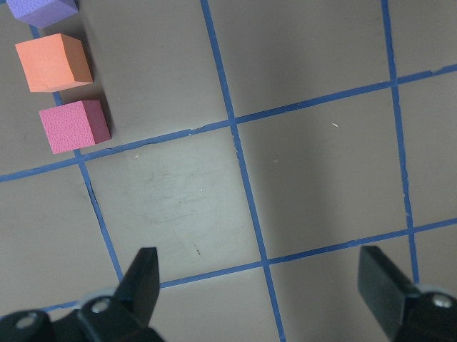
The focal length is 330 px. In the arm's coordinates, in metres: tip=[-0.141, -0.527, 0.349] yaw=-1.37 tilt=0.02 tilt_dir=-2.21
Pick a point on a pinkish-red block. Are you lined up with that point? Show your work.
Pinkish-red block: at (75, 125)
Going straight down, the gripper lands at: (243, 143)
Error right in the picture ≈ -0.225 m
Error up in the picture ≈ 0.037 m
Picture right, in the arm's axes = (cos(yaw), sin(yaw)) = (cos(-1.37), sin(-1.37)) = (0.199, -0.980)
Picture up, in the arm's axes = (-sin(yaw), cos(yaw)) = (0.980, 0.199)
Move = error right × picture right + error up × picture up = -0.225 × (0.199, -0.980) + 0.037 × (0.980, 0.199) = (-0.009, 0.228) m
Target = tip + move = (-0.141, -0.527) + (-0.009, 0.228) = (-0.150, -0.299) m
Distance to move = √((-0.009)² + 0.228²) = 0.228 m
Lined up (within 0.02 m)? 0.228 ≥ 0.02, so no
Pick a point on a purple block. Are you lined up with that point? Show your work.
Purple block: at (40, 13)
Going straight down, the gripper lands at: (243, 143)
Error right in the picture ≈ -0.259 m
Error up in the picture ≈ 0.178 m
Picture right, in the arm's axes = (cos(yaw), sin(yaw)) = (cos(-1.37), sin(-1.37)) = (0.199, -0.980)
Picture up, in the arm's axes = (-sin(yaw), cos(yaw)) = (0.980, 0.199)
Move = error right × picture right + error up × picture up = -0.259 × (0.199, -0.980) + 0.178 × (0.980, 0.199) = (0.123, 0.289) m
Target = tip + move = (-0.141, -0.527) + (0.123, 0.289) = (-0.018, -0.238) m
Distance to move = √(0.123² + 0.289²) = 0.314 m
Lined up (within 0.02 m)? 0.314 ≥ 0.02, so no
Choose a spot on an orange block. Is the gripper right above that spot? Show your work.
Orange block: at (53, 60)
Going straight down, the gripper lands at: (243, 143)
Error right in the picture ≈ -0.242 m
Error up in the picture ≈ 0.120 m
Picture right, in the arm's axes = (cos(yaw), sin(yaw)) = (cos(-1.37), sin(-1.37)) = (0.199, -0.980)
Picture up, in the arm's axes = (-sin(yaw), cos(yaw)) = (0.980, 0.199)
Move = error right × picture right + error up × picture up = -0.242 × (0.199, -0.980) + 0.120 × (0.980, 0.199) = (0.069, 0.261) m
Target = tip + move = (-0.141, -0.527) + (0.069, 0.261) = (-0.072, -0.266) m
Distance to move = √(0.069² + 0.261²) = 0.270 m
Lined up (within 0.02 m)? 0.270 ≥ 0.02, so no
